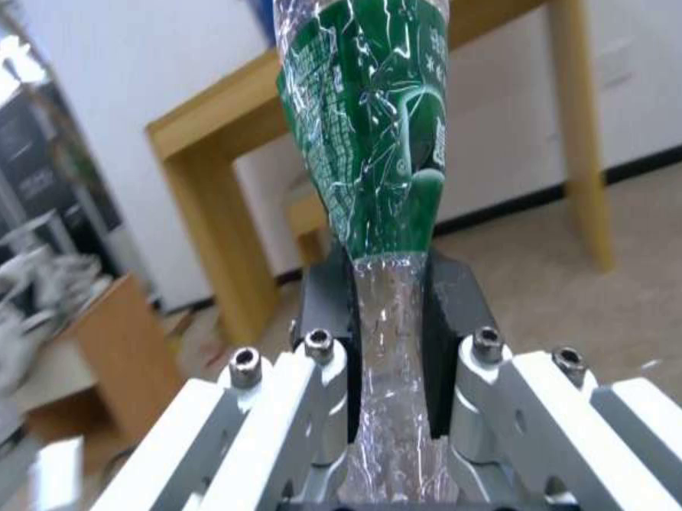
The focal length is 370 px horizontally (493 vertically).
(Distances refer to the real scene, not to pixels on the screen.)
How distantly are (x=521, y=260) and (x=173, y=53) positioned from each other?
159.9cm

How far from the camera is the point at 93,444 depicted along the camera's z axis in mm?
1377

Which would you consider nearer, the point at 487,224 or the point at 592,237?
the point at 592,237

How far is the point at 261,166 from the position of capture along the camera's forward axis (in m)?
1.74

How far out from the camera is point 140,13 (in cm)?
168.6

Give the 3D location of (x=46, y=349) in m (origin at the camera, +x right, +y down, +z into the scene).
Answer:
(-0.913, 0.219, 1.166)

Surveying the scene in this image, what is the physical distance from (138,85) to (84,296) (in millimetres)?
873

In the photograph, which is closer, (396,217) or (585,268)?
(396,217)

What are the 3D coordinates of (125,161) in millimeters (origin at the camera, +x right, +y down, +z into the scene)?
(-1146, -375, 2004)

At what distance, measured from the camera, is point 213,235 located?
145.1 cm

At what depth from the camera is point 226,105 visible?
121.4 centimetres

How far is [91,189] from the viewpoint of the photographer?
96.52 inches

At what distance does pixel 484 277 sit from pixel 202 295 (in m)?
1.56

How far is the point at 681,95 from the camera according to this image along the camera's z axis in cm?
124.2

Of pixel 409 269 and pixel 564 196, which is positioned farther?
pixel 564 196

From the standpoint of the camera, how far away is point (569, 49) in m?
0.93

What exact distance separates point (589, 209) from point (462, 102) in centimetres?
59.0

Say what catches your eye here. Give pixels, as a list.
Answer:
- bottle (374, 140)
